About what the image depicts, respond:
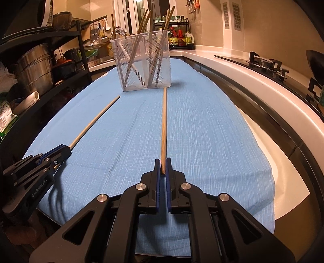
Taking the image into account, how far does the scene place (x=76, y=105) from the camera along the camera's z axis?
311mm

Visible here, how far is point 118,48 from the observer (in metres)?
0.254

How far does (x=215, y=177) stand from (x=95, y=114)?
10.07 inches

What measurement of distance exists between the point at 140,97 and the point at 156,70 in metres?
0.090

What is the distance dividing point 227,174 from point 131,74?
0.318 meters

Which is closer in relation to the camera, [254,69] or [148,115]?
[148,115]

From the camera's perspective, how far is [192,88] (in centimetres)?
29.8

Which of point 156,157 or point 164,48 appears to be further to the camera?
point 164,48

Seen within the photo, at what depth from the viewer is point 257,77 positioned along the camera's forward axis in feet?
0.680

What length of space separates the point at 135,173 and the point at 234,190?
10.5cm

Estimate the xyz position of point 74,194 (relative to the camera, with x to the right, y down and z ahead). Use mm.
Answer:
(-101, 72, 104)

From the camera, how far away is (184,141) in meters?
0.157

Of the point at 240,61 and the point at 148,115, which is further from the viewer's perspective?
the point at 240,61

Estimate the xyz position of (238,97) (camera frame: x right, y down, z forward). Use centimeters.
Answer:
(21.8, -9.7, 29.3)

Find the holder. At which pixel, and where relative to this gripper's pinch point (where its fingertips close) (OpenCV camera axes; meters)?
(143,60), offset (-0.047, -0.220, 0.150)

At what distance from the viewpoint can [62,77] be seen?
2.045 feet

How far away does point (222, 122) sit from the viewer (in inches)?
7.03

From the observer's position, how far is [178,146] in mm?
152
